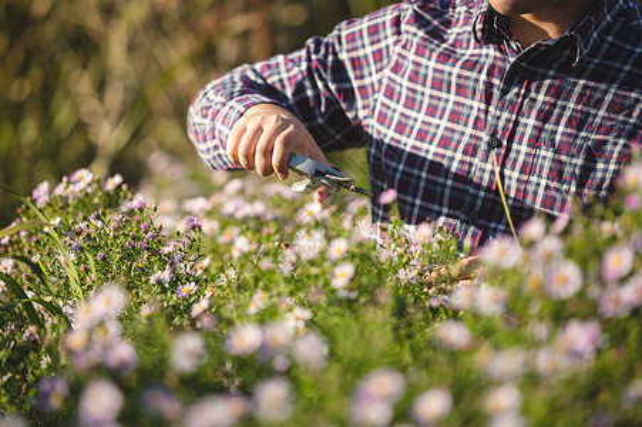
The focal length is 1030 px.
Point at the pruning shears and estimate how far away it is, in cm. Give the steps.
Location: (319, 175)
Endpoints: (288, 165), (370, 192)
Span in pixels = sqrt((370 - 288)**2 + (192 - 165)**2) = 86 px
Physical span ~ 9.9 cm
Distance from the camera = focal length * physical span / span in pixels = 1030 * 9.9 / 86 = 118.6 cm
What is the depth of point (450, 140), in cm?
135.7
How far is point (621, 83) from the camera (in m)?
1.266
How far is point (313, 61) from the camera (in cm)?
146.4
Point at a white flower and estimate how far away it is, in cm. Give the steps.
Location: (501, 252)
Endpoints: (480, 254), (521, 254)
Span in pixels = 521 - 480 = 41 px
Physical span ~ 3.6 cm
Distance from the camera = focal length * physical span / span in pixels = 1030 * 3.6 / 41 = 90.4 cm
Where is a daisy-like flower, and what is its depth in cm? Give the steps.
Location: (578, 339)
Endpoints: (557, 350), (601, 329)
Span in pixels = sqrt((601 - 557)**2 + (350 - 329)**2) = 49 px
Physical span ~ 3.9 cm
Distance from the camera = focal length * physical span / span in pixels = 1030 * 3.9 / 49 = 82.0 cm
